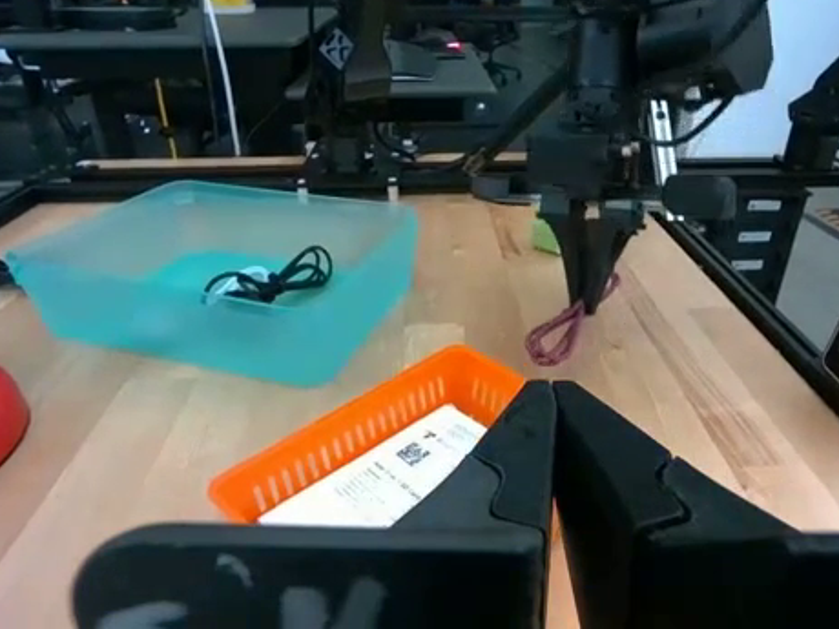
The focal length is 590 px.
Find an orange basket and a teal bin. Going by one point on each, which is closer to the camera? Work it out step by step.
Orange basket: pixel (462, 380), depth ≈ 33.8 cm
Teal bin: pixel (141, 257), depth ≈ 52.3 cm
Compare the depths: 33.8 < 52.3
Closer: orange basket
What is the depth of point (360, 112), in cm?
67.2
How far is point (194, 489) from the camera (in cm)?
31.8
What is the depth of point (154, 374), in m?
0.405
